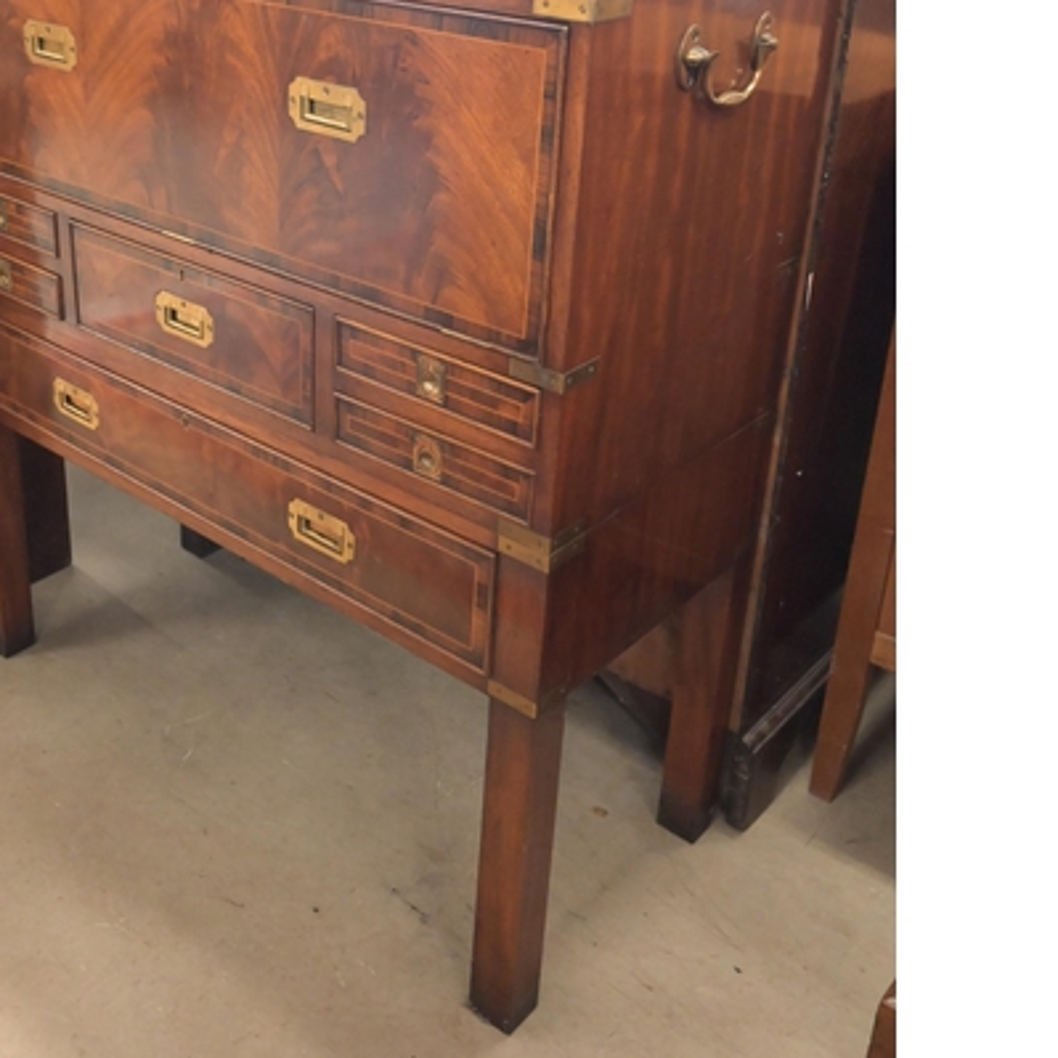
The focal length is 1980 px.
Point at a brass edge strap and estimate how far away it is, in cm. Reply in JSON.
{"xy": [582, 6], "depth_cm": 166.7}
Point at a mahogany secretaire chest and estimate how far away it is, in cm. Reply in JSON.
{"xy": [393, 208], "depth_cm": 186.2}
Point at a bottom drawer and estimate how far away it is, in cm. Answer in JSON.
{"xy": [253, 494], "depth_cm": 213.9}
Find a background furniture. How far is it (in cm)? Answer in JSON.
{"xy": [802, 428], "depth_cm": 223.6}
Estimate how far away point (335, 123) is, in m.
1.881
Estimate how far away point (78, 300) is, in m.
2.266
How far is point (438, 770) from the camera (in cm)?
250.1
